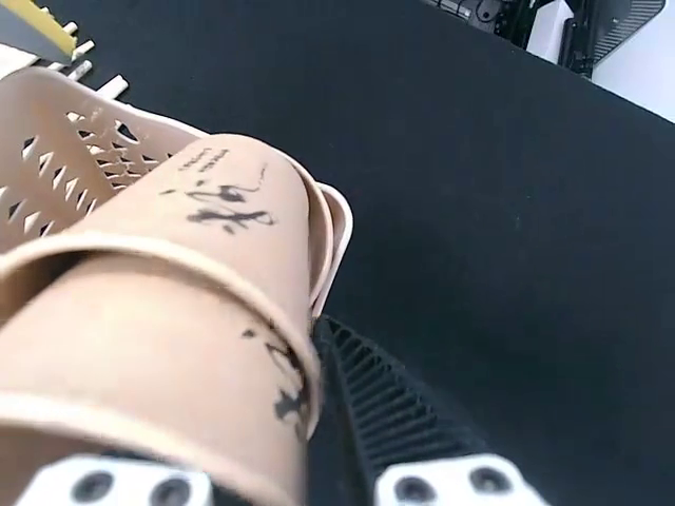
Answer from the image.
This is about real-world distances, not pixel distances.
Q1. Can you measure point 364,299 to point 451,254? Round it.
A1. 3 inches

Q2. How far does the camera sit from point 512,399?
(A) 21 inches
(B) 13 inches
A2. (B)

Q3. Where along the depth axis is point 406,75, counting from the camera?
(A) 7 inches
(B) 15 inches
A3. (B)

Q4. Does point 638,203 lie beyond 22 inches of the camera?
(A) No
(B) Yes
A4. (A)

